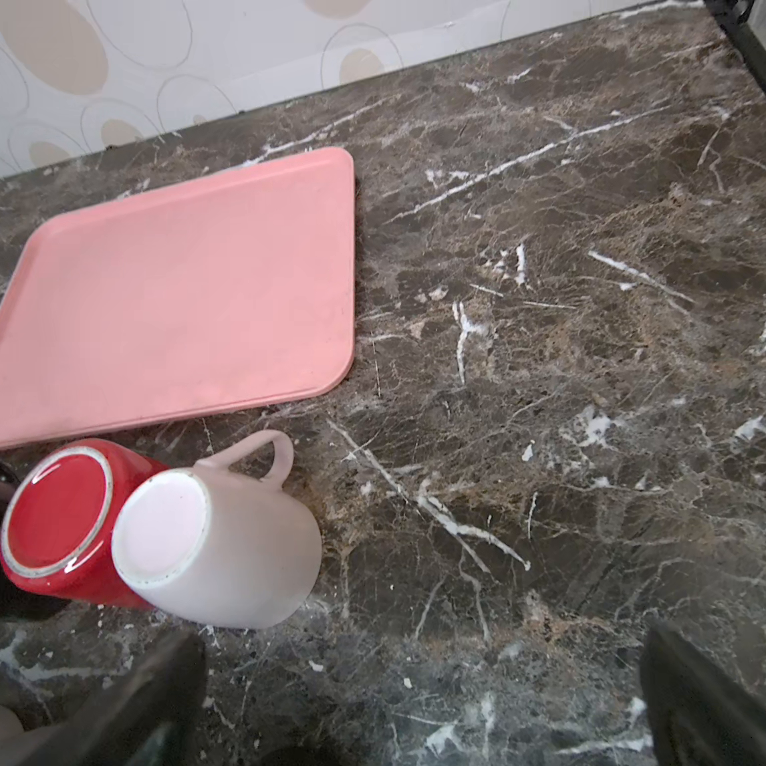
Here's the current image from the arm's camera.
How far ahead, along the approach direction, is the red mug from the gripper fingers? 13.8 cm.
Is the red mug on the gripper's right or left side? Left.
